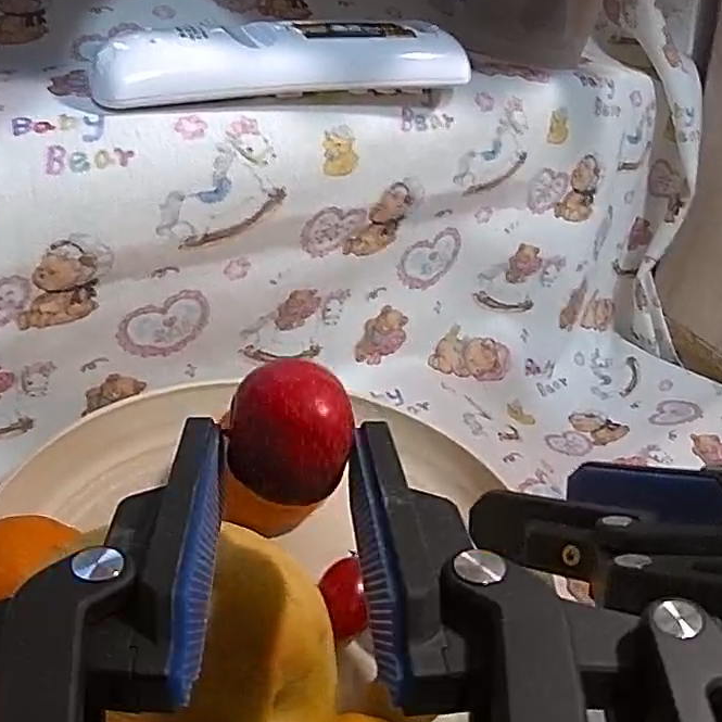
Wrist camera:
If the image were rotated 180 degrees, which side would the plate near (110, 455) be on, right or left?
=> Right
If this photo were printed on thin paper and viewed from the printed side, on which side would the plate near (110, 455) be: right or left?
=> Left
